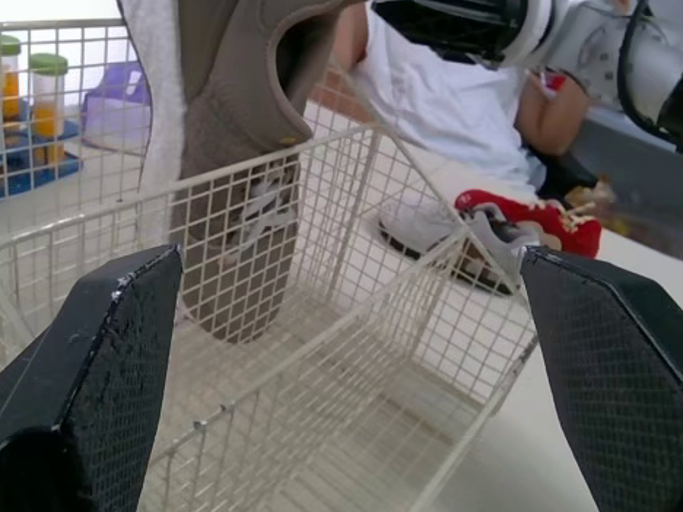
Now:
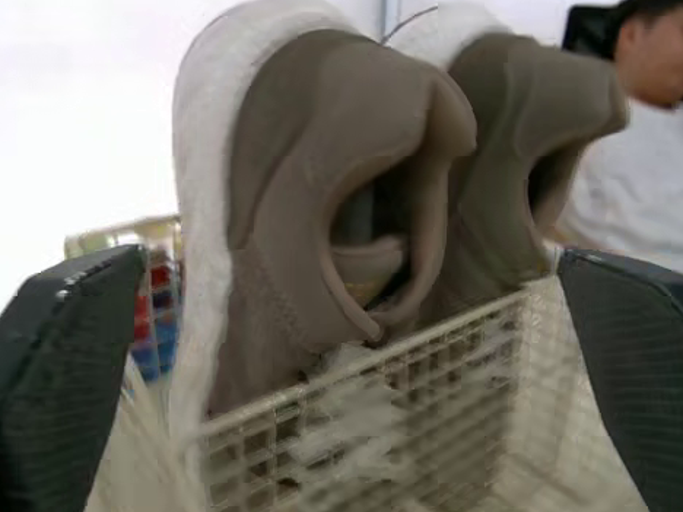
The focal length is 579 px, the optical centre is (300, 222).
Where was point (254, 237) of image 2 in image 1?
moved
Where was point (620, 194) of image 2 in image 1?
[416, 83]
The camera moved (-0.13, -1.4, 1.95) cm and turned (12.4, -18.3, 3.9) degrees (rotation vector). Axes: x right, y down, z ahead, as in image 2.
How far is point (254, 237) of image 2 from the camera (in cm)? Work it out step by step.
In image 1: it moved, so can't triangulate
Estimated depth: about 18.5 cm
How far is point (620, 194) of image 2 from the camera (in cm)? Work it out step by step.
In image 1: (416, 83)
Lens distortion: small
With the camera's turn undone = (416, 83) rotated by (-12.4, 18.3, -3.9) degrees = (615, 188)
Disparity in y = 188 - 194 = -6 px, too small to triangulate
Estimated depth: about 96.5 cm
